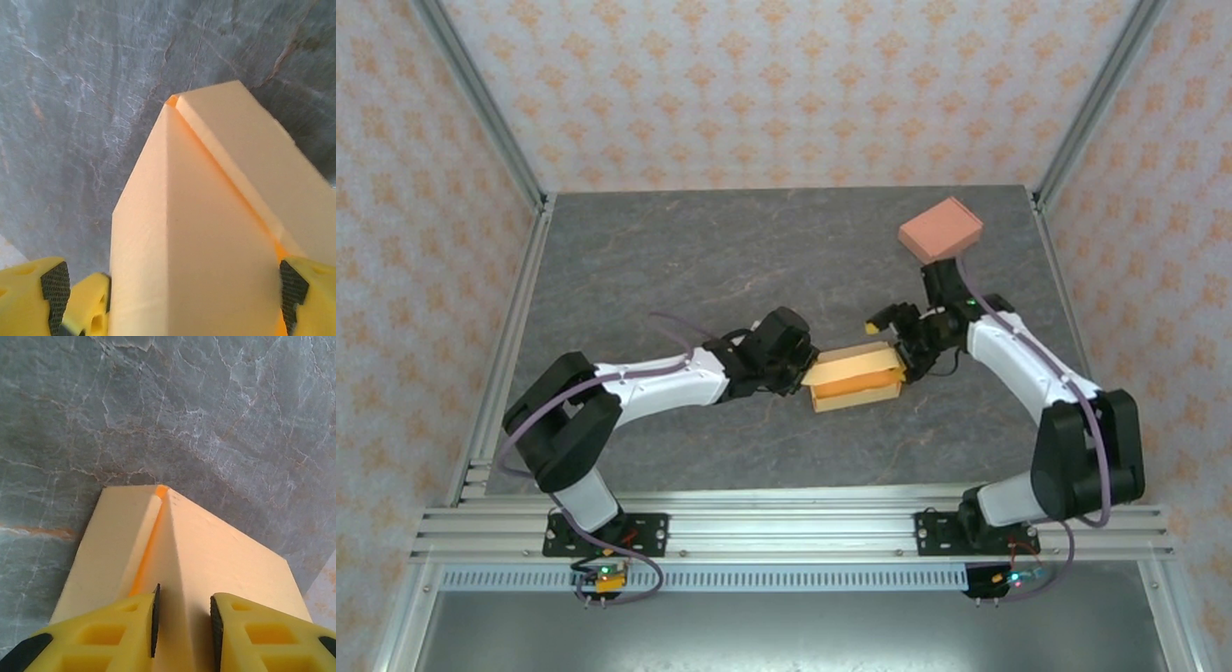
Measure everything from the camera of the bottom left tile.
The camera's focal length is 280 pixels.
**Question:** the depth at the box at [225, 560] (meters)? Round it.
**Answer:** 0.13 meters

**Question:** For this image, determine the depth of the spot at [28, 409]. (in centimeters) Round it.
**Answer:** 10 centimeters

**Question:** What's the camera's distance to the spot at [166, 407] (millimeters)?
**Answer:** 142 millimeters

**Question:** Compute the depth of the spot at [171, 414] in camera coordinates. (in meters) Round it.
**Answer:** 0.15 meters

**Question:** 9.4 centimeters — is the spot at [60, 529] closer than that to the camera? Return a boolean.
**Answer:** False

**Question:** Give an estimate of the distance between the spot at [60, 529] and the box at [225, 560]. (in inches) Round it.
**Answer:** 3 inches

